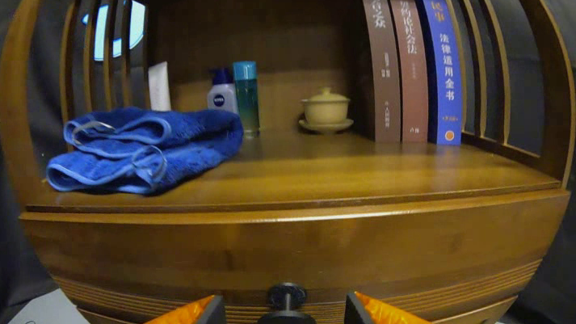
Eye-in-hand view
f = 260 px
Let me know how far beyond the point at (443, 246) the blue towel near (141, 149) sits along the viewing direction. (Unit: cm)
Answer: ~6.2 cm
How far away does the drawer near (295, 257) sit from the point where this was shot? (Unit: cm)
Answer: ~14.7 cm
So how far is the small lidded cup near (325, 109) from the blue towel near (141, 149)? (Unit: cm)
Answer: ~26.9 cm
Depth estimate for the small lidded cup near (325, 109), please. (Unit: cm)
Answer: ~38.8 cm
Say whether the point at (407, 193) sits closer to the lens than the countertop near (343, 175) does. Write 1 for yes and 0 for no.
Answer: 1
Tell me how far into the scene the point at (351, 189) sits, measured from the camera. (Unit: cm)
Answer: ~17.0 cm
